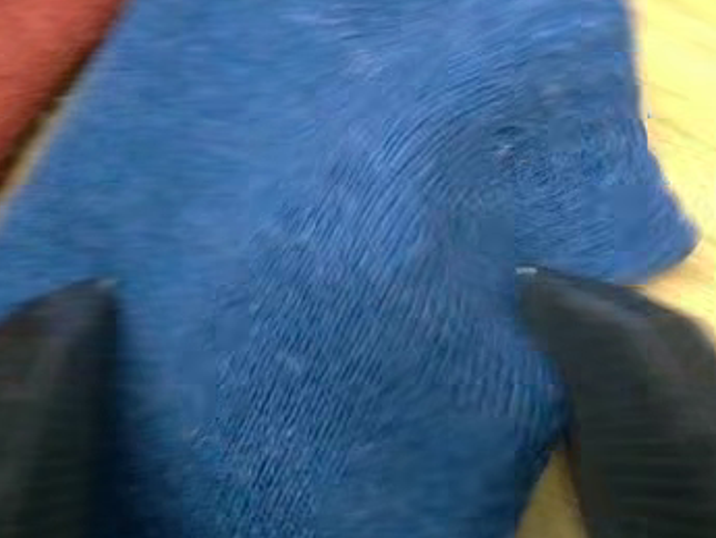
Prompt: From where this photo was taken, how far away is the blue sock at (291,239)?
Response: 0.092 meters

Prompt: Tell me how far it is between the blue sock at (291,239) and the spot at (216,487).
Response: 0.028 meters

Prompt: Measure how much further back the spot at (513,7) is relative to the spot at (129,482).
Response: 0.026 meters

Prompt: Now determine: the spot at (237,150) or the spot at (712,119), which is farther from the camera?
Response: the spot at (712,119)

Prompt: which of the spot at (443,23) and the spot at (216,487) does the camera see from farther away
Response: the spot at (443,23)

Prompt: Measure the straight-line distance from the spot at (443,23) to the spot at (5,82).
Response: 0.061 meters

